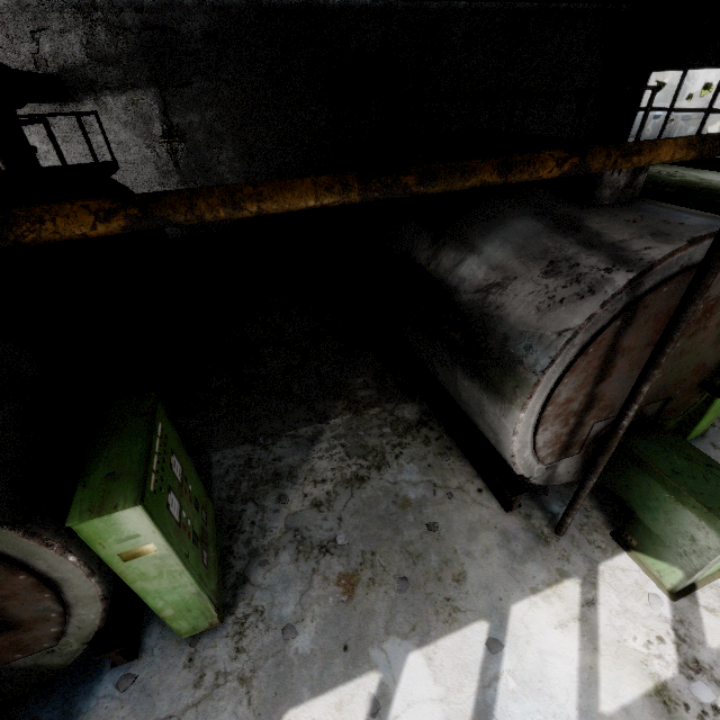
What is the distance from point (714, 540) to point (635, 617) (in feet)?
4.09

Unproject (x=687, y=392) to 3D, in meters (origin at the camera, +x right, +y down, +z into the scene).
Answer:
(4.31, 0.42, 4.73)

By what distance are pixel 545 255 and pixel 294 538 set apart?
467cm

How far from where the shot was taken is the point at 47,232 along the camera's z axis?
125cm

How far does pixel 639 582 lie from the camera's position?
4312mm

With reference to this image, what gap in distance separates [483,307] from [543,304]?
74cm

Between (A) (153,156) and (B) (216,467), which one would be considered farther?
(A) (153,156)

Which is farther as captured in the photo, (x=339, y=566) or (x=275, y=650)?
(x=339, y=566)

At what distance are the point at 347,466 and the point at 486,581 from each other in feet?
8.05

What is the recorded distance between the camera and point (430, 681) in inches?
144

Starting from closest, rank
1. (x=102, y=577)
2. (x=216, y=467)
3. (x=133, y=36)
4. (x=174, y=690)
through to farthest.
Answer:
(x=102, y=577), (x=174, y=690), (x=216, y=467), (x=133, y=36)

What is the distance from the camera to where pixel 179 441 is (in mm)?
4059

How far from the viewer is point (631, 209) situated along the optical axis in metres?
3.77

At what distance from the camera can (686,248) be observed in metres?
3.13

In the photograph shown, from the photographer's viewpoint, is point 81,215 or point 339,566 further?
point 339,566

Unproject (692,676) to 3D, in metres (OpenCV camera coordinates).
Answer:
(3.34, 3.18, 3.62)

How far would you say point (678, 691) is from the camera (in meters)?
3.54

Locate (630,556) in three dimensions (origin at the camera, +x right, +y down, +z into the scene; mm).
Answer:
(3408, 2473, 4535)

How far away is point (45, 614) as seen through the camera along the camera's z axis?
2939 millimetres

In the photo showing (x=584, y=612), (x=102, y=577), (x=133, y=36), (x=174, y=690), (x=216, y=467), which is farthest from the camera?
(x=133, y=36)

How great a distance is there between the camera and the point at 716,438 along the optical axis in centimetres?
597

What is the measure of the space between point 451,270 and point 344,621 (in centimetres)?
447

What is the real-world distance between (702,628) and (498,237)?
489 centimetres
